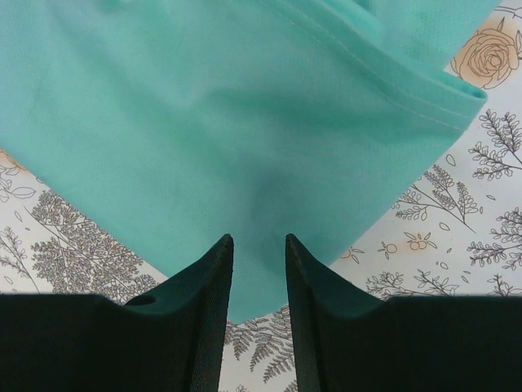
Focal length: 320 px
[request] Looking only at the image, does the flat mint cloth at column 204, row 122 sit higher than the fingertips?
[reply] yes
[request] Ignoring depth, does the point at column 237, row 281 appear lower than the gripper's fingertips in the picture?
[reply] yes
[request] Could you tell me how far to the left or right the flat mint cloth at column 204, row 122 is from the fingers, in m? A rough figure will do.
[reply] left 0.03
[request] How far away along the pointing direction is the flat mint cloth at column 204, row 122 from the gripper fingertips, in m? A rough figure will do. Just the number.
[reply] 0.06
